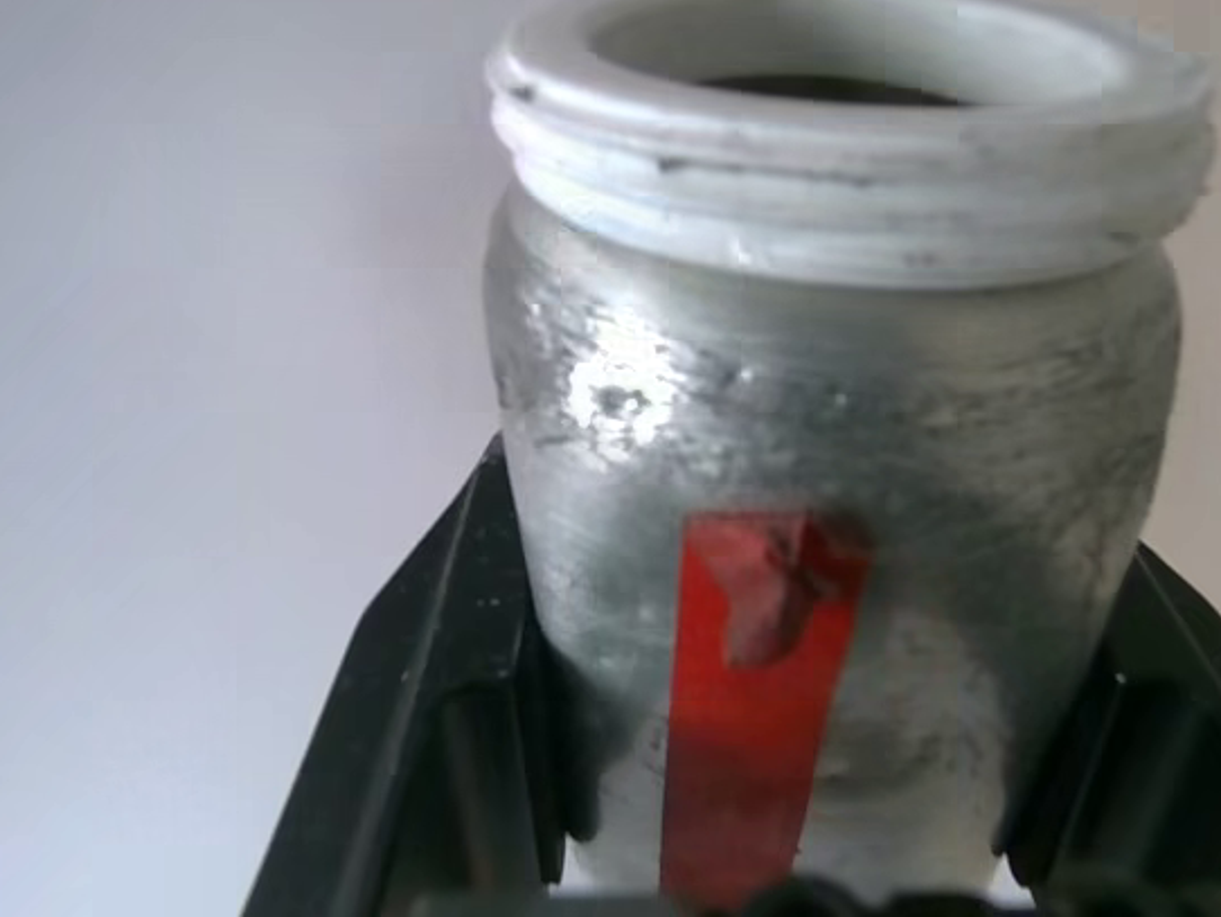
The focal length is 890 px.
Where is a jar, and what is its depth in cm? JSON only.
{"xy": [839, 399], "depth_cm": 5.2}
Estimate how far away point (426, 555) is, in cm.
7.1
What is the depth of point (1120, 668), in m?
0.061
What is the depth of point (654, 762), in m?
0.061
